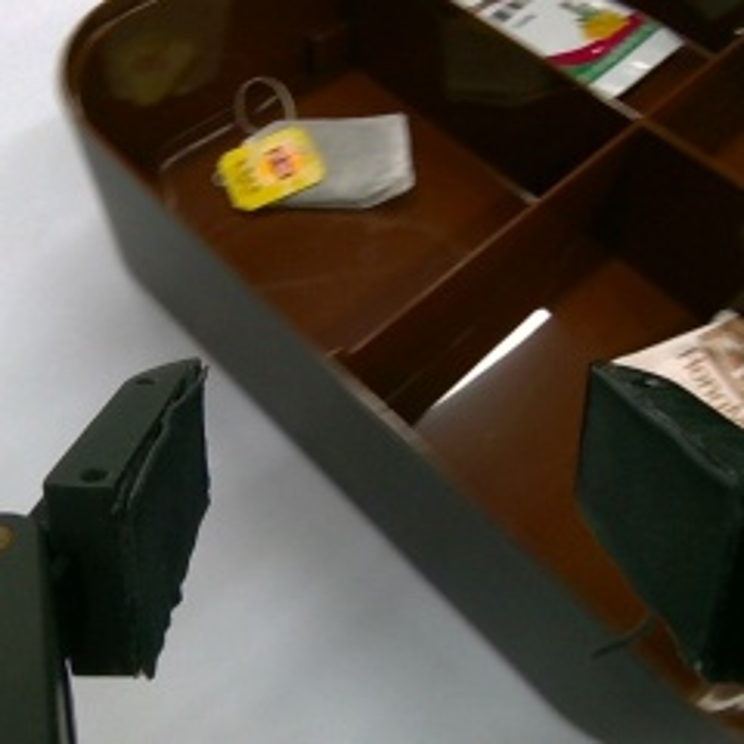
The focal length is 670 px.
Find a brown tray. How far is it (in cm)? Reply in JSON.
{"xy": [593, 209], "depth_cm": 21.0}
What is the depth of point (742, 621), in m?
0.068
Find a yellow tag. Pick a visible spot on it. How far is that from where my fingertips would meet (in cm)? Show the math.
Where the fingertips would meet: at (396, 410), depth: about 11.2 cm
Yellow tag: at (268, 168), depth: about 22.9 cm
Forward = object depth - fingertip depth = 22.9 - 11.2 = 11.7 cm
Right of the fingertips: about -3.2 cm
Down from the fingertips: about -7.6 cm
Total distance = sqrt(forward^2 + right^2 + down^2) = sqrt(11.7^2 + (-3.2)^2 + (-7.6)^2) = 14.3 cm
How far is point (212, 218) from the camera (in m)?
0.225
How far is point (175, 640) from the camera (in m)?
0.166
